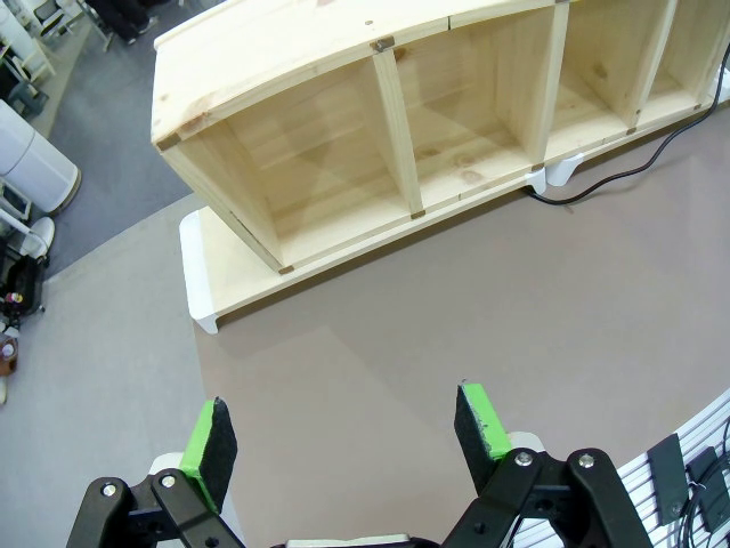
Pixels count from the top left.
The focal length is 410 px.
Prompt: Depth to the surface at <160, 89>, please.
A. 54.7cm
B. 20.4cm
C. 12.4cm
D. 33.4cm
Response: D

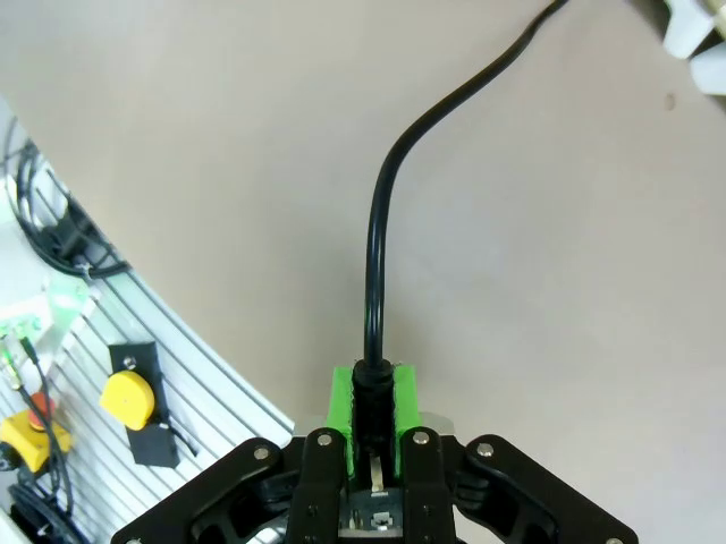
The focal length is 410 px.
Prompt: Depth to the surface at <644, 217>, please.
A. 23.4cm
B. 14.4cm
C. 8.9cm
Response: A

